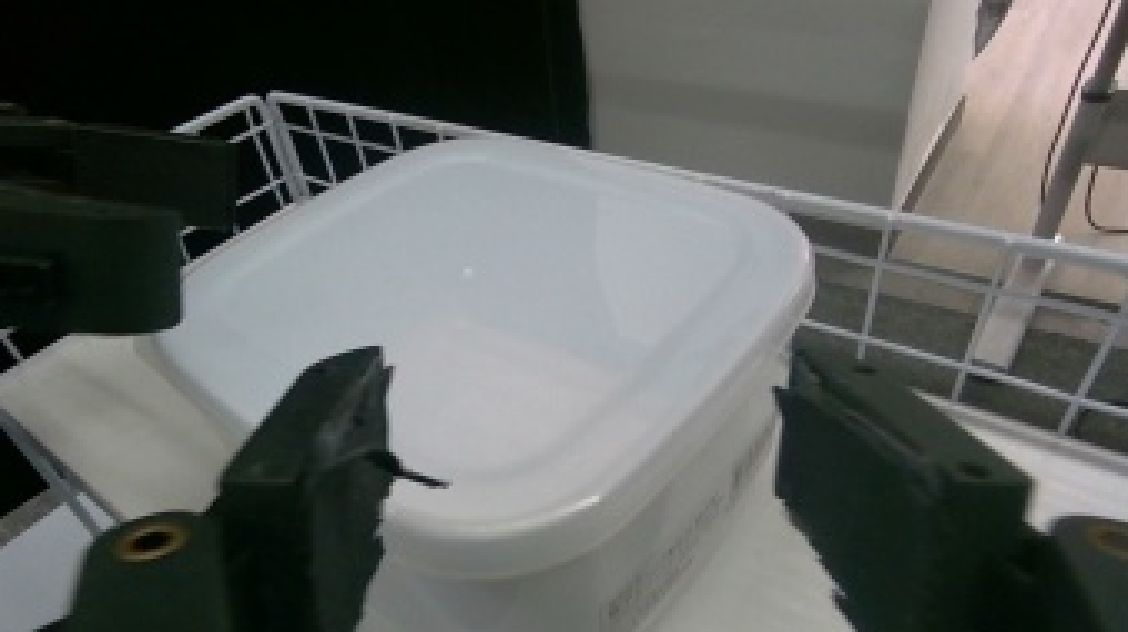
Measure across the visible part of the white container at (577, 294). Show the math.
True size ≈ 13.2 cm
Opposite edges: (350, 182), (715, 547)
Apparent size = √((715 − 350)² + (547 − 182)²) = 516 px
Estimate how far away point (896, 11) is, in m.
1.348
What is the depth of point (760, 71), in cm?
157.0
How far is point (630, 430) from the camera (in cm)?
11.7
